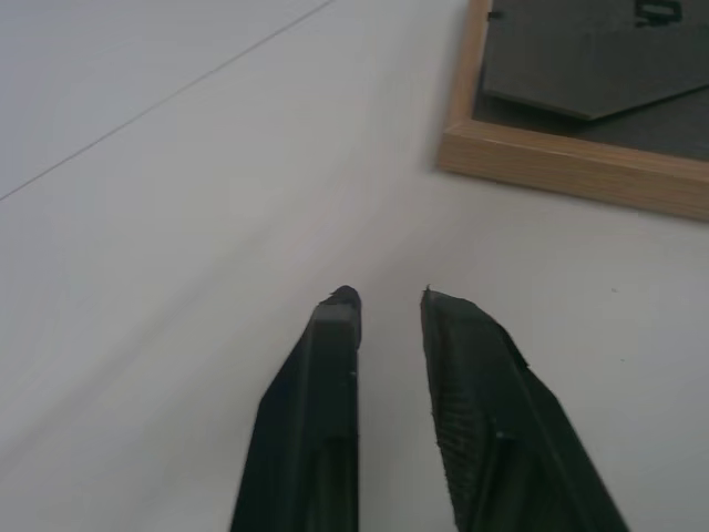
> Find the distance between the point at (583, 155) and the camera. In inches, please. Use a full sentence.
The distance from the camera to the point at (583, 155) is 5.9 in.
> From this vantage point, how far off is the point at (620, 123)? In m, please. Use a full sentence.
The distance between the lens and the point at (620, 123) is 0.154 m.
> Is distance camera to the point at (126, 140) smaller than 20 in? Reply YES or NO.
YES
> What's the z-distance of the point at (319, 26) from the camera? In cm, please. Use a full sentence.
The point at (319, 26) appears at a camera distance of 22.9 cm.
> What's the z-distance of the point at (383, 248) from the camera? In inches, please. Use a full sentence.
The z-distance from the camera to the point at (383, 248) is 6.0 in.
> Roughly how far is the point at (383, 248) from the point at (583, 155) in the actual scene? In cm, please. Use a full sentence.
In the real scene, the point at (383, 248) and the point at (583, 155) are separated by 7.6 cm, point to point.
